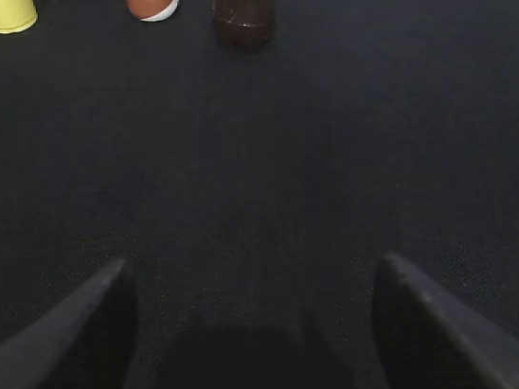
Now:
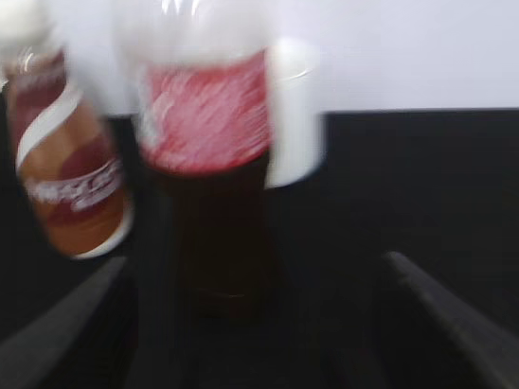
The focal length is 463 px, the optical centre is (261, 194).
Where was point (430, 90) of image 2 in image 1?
out of view
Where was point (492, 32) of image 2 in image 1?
out of view
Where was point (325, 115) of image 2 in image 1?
out of view
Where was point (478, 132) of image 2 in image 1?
out of view
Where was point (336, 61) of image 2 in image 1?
out of view
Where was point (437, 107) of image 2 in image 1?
out of view
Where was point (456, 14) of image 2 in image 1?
out of view
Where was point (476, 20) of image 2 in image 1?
out of view
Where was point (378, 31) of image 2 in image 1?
out of view
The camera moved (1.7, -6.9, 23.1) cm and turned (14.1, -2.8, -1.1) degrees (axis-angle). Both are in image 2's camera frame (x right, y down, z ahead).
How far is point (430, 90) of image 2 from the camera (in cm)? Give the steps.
In image 1: out of view, so can't triangulate
Depth: about 53.0 cm
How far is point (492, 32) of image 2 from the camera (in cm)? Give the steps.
In image 1: out of view, so can't triangulate
Depth: about 48.6 cm
